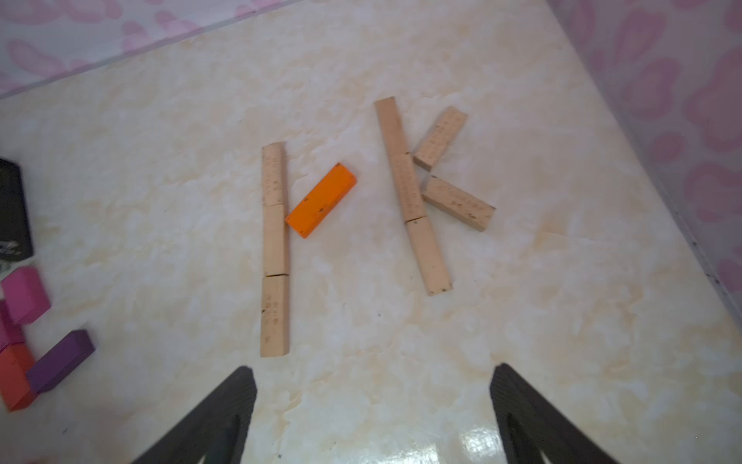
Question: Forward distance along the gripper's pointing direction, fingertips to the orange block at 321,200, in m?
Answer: 0.218

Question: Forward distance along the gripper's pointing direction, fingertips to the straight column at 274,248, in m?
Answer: 0.187

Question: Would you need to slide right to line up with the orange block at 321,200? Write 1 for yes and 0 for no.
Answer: 0

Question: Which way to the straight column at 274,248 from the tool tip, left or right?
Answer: left

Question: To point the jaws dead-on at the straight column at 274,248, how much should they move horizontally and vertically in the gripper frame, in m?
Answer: left by 0.105 and down by 0.056

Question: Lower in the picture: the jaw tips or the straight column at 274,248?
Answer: the jaw tips

